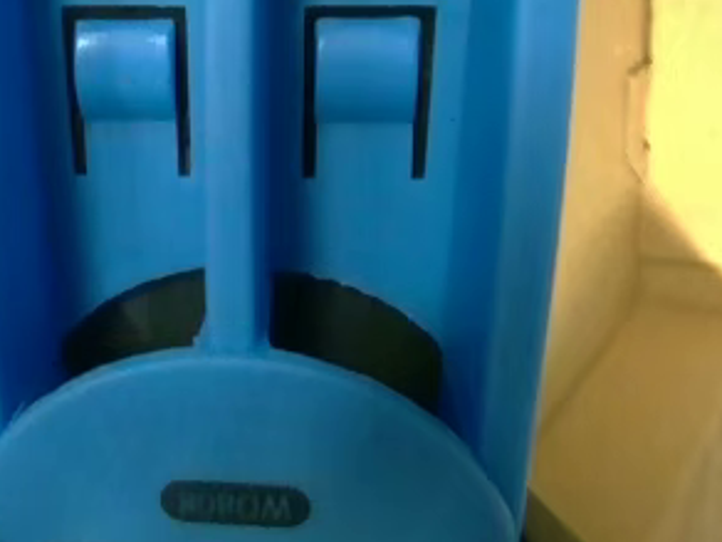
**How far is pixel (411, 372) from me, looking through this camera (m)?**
0.077 m.

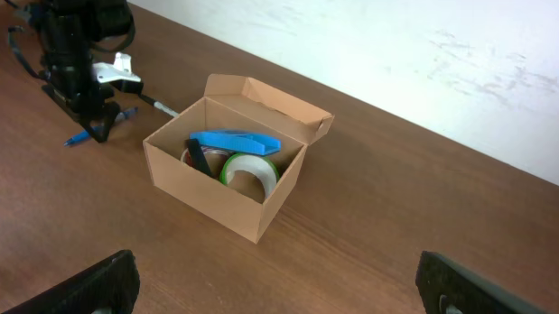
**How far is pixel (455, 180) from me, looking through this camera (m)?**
0.584 m.

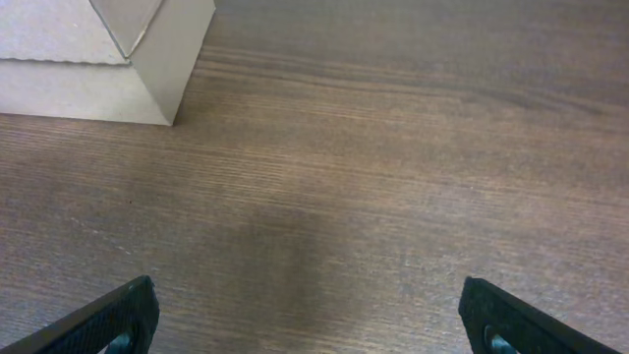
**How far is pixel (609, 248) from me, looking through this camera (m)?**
0.188 m.

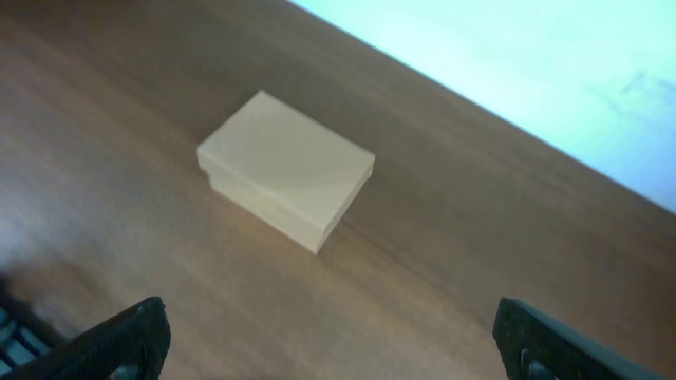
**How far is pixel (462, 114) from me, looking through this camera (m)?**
0.692 m.

